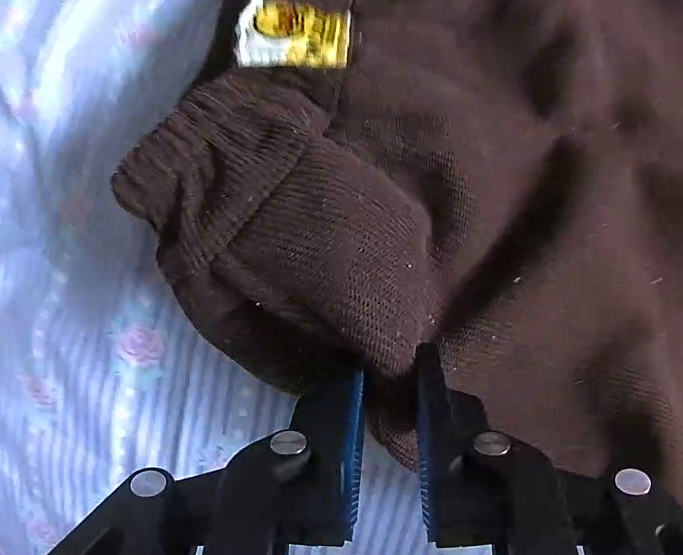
Input: Need depth of the point at column 660, row 157 from the camera. Reply in plain English.
Output: Roughly 154 mm.
Input: What's the z-distance of the point at column 337, row 110 from the camera? Reply in plain English.
Output: Around 153 mm.
Input: 70 mm: is the point at column 648, row 370 farther than that from the camera? Return a boolean.
Output: True
Input: Please tell me the depth of the point at column 547, row 154 as seen from the camera. Reply in plain English.
Output: It's roughly 154 mm from the lens.
